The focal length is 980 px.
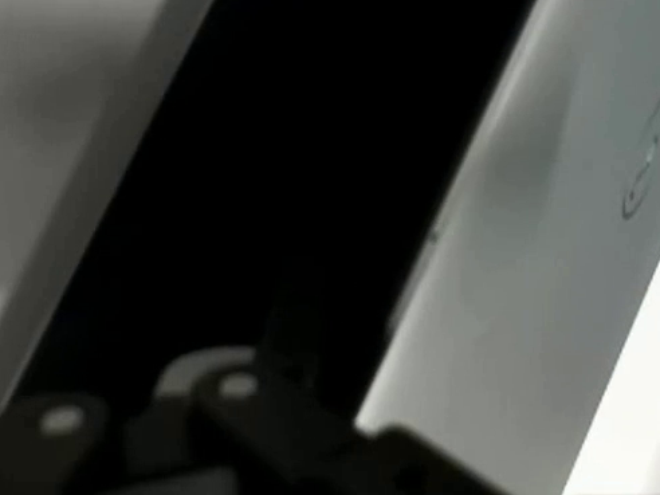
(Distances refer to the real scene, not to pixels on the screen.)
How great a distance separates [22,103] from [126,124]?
0.022 meters

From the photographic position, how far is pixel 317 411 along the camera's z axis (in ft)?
0.365

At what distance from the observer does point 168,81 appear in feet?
0.612

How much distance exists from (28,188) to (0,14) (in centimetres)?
3.0

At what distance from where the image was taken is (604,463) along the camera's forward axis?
418mm

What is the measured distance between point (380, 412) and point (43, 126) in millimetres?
74

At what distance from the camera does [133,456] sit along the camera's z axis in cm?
11.4

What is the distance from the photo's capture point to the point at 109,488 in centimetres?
11.0

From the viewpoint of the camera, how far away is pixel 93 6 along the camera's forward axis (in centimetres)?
16.9

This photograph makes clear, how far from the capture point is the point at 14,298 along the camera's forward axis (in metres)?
0.177

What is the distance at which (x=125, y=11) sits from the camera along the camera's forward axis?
174 millimetres

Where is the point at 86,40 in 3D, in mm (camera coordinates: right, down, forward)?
(-41, -36, 170)

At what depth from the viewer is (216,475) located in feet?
0.380

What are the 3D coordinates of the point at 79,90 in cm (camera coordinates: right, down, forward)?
(-4.3, -2.7, 17.3)

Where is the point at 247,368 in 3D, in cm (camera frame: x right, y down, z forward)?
(-1.0, 1.4, 11.9)

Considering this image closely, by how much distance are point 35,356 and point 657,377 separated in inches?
12.94
